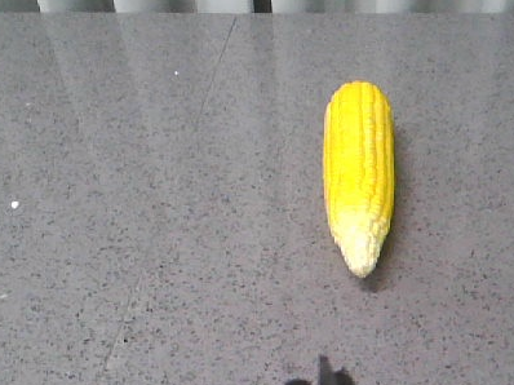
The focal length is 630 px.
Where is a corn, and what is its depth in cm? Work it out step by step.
Position in the image: (358, 144)
Edges: (324, 179), (394, 179)
Apparent size = 394 - 324 = 70 px
Real size ~ 4.5 cm
Depth = focal length * real size / apparent size = 630 * 4.5 / 70 = 40.5 cm
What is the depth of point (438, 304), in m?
0.37
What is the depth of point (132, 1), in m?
0.70
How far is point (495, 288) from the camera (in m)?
0.38
